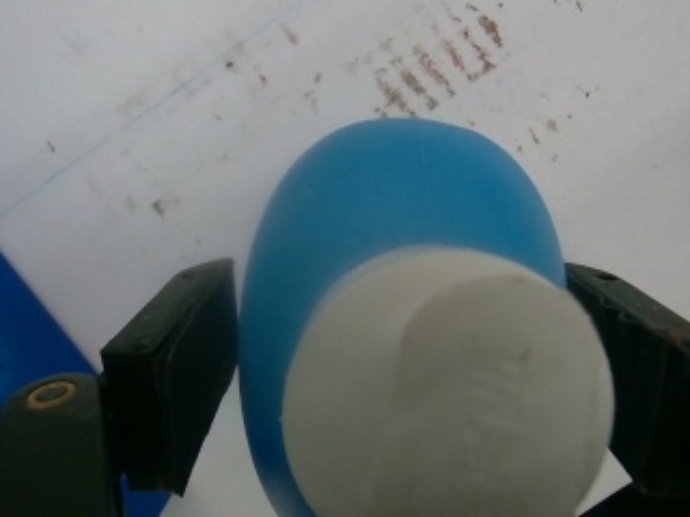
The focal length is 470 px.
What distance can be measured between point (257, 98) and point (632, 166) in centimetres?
18.7

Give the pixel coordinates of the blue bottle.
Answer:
(395, 216)

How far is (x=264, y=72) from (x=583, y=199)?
0.168 m

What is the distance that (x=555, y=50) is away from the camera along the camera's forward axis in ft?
0.735

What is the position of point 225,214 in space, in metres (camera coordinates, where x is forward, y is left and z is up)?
(0.228, 0.058, 0.022)

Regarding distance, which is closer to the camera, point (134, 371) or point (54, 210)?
point (134, 371)

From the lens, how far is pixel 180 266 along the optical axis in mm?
231

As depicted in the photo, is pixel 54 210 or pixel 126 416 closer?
pixel 126 416

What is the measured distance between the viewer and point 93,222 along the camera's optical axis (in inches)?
8.95

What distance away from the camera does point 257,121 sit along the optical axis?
0.736ft

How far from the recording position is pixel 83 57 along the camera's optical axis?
0.219 metres

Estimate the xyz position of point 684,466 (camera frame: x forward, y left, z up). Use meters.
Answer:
(0.069, -0.051, -0.031)

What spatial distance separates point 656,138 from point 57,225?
0.976ft

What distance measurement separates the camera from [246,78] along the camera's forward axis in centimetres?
22.2

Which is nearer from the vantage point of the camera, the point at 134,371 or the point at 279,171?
the point at 134,371

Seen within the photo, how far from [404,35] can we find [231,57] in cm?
8.2

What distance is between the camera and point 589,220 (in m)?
0.233

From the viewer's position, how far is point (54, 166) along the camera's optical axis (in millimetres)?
224
